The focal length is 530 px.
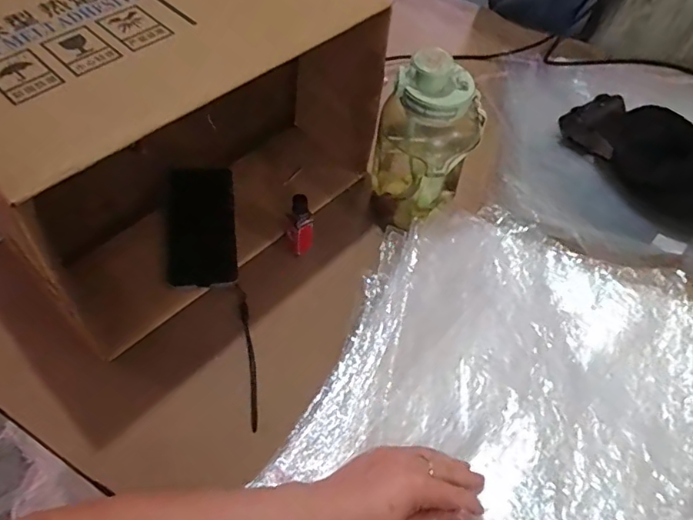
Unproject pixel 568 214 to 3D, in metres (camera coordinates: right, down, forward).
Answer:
(0.283, -0.059, 0.683)

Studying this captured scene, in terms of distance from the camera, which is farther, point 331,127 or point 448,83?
point 331,127

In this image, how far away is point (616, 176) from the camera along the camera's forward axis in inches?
28.36

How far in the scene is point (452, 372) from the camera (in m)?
0.535

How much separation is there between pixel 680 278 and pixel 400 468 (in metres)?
0.384

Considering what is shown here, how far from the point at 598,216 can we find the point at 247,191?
0.460 meters

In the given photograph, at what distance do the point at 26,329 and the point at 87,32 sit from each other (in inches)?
12.29

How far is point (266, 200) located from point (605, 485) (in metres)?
0.528

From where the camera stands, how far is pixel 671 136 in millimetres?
681

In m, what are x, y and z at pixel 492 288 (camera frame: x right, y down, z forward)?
(0.160, 0.032, 0.585)

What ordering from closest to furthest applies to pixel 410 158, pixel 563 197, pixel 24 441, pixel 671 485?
pixel 671 485, pixel 410 158, pixel 563 197, pixel 24 441

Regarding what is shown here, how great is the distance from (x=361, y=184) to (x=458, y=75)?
0.717 feet

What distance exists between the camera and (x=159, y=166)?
594 mm

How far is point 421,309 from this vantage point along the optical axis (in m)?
0.562

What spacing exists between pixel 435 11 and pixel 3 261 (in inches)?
30.96

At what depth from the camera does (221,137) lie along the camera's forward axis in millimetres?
603

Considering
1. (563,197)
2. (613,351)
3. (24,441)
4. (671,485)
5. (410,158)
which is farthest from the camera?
(24,441)

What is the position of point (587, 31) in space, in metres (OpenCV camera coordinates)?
(0.448, -0.424, 0.993)

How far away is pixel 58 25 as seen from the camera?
0.457 meters

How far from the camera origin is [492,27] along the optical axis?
945 millimetres

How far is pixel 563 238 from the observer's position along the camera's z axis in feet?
2.134

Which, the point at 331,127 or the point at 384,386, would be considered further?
the point at 331,127

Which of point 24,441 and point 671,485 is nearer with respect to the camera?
point 671,485
